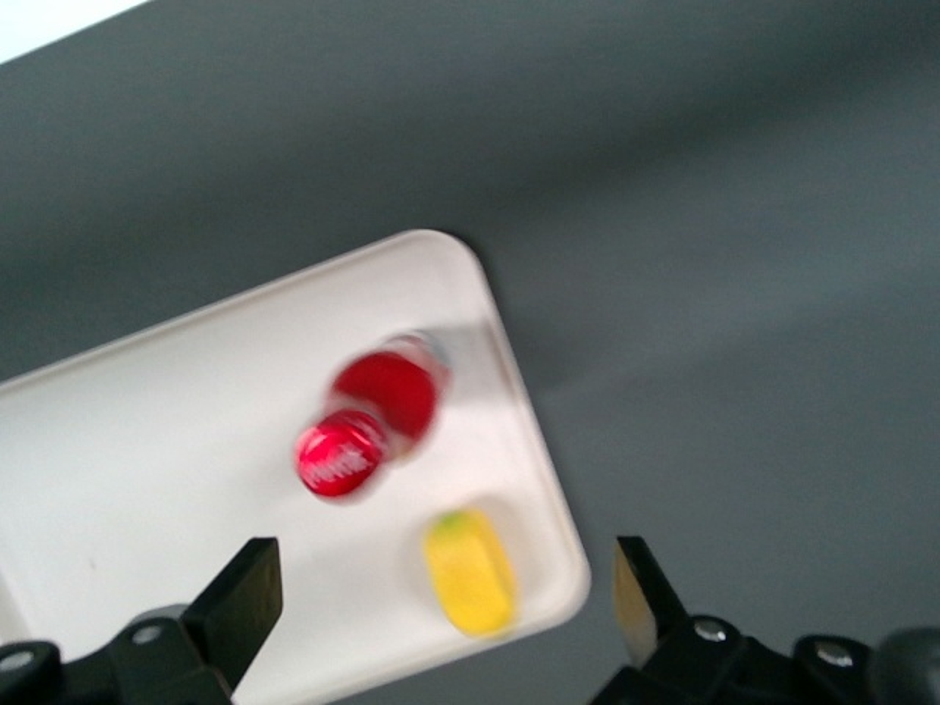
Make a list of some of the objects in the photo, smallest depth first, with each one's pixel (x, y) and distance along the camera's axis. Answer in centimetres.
1. red bottle: [385, 401]; 22.6 cm
2. white plastic tray: [132, 469]; 36.1 cm

